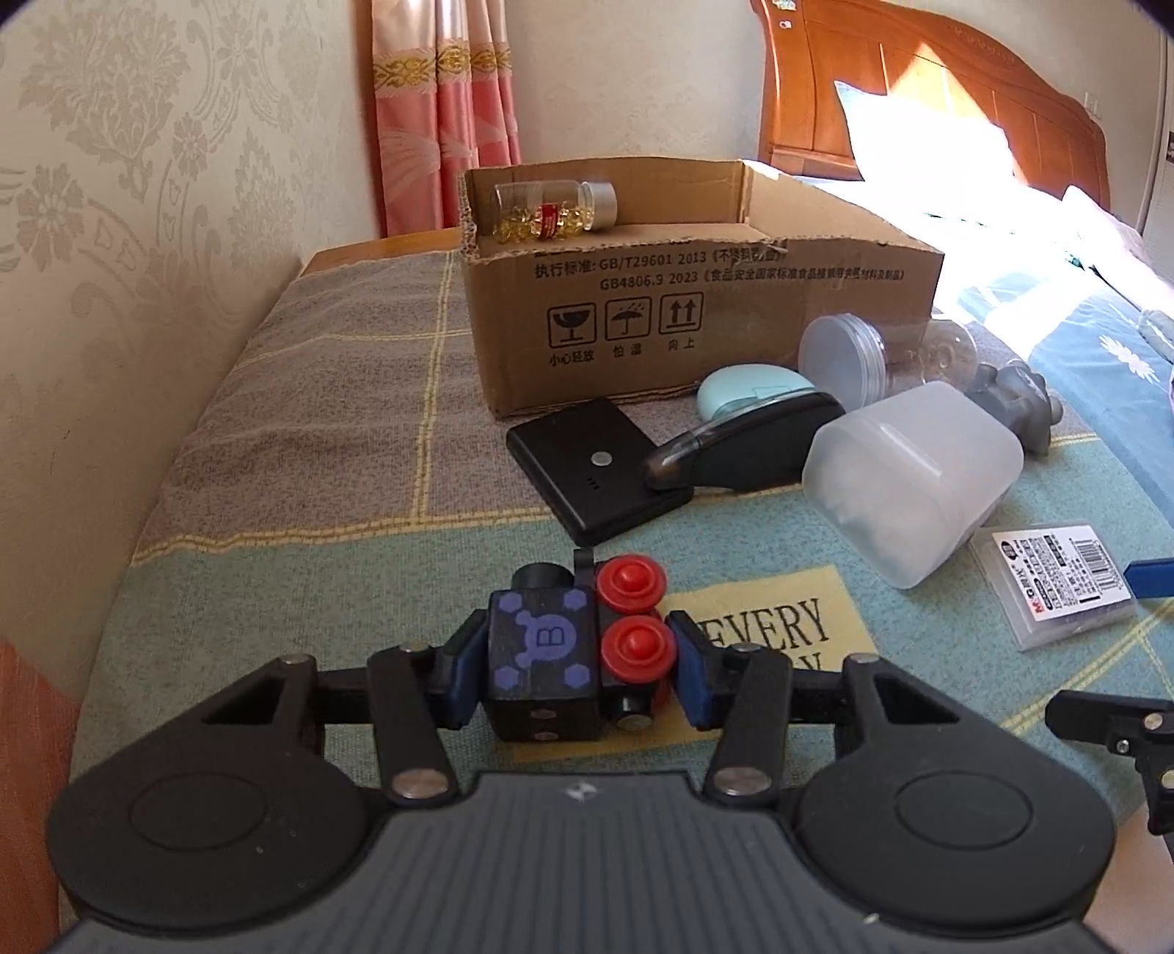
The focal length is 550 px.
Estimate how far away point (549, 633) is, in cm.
12.9
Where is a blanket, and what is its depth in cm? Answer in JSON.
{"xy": [294, 588], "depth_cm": 17.7}
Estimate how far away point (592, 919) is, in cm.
4.0
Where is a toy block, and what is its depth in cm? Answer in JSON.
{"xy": [544, 654], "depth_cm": 12.5}
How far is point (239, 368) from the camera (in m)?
0.286
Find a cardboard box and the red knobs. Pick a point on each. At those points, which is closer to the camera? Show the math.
Cardboard box: pixel (705, 294), depth ~ 22.0 cm
Red knobs: pixel (635, 646), depth ~ 12.5 cm
Comparison: 12.5 < 22.0
Closer: red knobs
